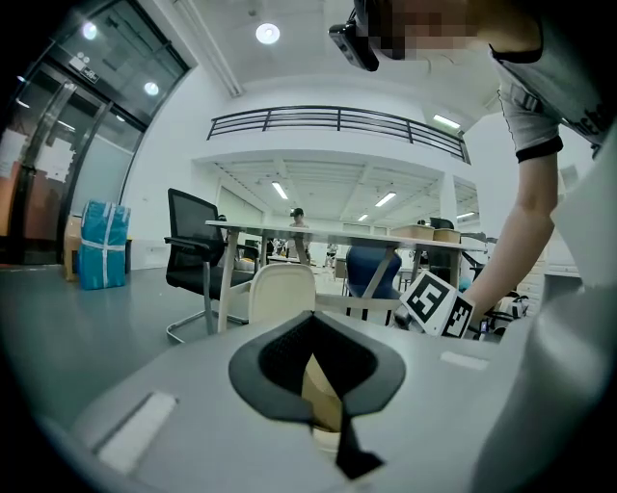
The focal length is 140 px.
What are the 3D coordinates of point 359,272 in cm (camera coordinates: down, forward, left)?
(21.6, 105.9, -36.3)

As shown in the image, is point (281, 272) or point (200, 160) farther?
point (200, 160)

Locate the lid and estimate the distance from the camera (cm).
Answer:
(282, 294), 33.9 cm

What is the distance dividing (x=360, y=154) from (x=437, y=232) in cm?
230.9

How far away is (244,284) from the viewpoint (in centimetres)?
72.5

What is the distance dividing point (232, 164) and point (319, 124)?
7.342 feet

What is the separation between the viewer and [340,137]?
2148mm

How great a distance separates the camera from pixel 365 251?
1.088 meters

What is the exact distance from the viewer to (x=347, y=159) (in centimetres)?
237.2

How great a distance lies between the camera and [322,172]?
10.792 feet

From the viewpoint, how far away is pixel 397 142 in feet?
6.796

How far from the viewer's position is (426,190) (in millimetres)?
3119

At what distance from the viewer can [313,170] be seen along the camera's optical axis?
10.684 ft

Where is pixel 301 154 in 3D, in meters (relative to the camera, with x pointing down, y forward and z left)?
(-1.591, 2.365, 0.173)

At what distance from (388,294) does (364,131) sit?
115.82 inches

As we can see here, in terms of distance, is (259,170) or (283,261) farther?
(259,170)

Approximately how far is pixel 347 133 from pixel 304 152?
0.835 metres

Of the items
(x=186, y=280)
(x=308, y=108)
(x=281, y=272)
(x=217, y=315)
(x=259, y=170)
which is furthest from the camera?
(x=259, y=170)
